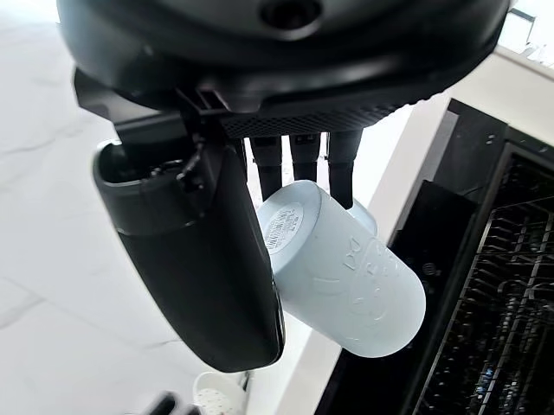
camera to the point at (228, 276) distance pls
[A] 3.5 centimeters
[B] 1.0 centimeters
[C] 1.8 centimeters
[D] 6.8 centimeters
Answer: D
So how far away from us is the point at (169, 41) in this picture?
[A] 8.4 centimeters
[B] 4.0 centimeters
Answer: B
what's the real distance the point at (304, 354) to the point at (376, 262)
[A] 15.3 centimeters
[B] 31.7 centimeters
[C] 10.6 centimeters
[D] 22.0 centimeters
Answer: D
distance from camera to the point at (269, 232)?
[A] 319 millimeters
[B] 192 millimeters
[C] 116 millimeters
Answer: C
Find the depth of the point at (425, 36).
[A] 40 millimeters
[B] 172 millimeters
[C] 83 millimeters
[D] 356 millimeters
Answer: A
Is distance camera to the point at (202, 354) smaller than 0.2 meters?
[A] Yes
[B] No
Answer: A
